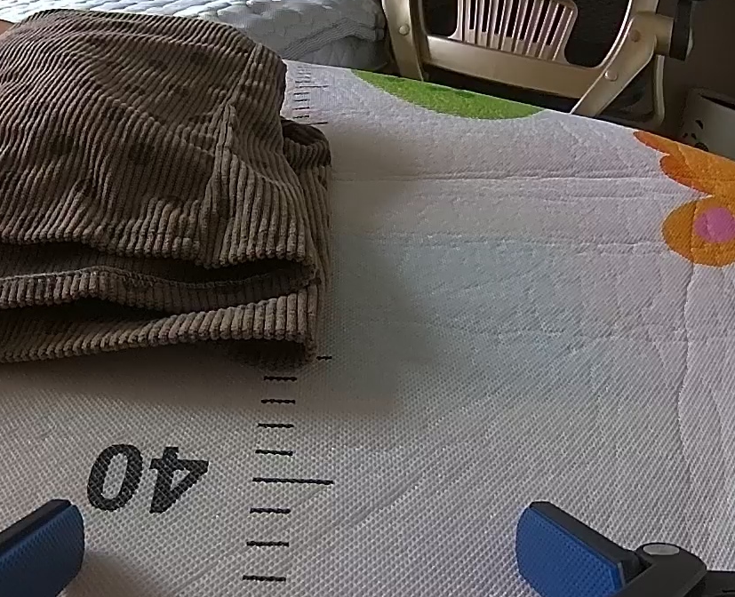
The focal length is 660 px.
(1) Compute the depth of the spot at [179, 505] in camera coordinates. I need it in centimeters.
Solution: Its depth is about 11.7 cm.
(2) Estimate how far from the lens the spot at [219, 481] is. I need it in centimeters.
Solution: It's about 12.2 cm away.
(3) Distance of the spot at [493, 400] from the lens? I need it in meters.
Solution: It's 0.149 m away.
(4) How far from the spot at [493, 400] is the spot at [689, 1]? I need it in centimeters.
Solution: It comes to 104.1 cm.
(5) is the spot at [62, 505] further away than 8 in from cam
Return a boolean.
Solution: False
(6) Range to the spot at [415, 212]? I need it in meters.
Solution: I'd estimate 0.237 m.
